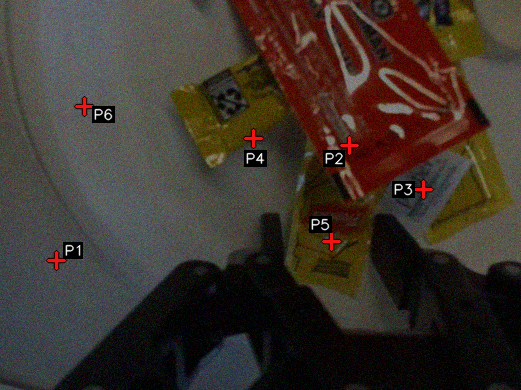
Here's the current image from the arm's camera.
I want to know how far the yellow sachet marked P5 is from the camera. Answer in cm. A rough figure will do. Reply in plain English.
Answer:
Around 16 centimetres.
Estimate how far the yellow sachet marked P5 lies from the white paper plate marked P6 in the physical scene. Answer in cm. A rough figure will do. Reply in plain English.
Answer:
Around 10 centimetres.
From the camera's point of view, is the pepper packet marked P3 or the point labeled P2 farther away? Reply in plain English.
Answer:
The pepper packet marked P3 is more distant.
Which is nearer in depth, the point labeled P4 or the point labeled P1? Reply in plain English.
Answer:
The point labeled P4.
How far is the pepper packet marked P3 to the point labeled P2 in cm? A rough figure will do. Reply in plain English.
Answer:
Around 5 centimetres.
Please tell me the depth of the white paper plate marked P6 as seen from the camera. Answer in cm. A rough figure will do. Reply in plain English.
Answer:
I'd estimate 13 centimetres.
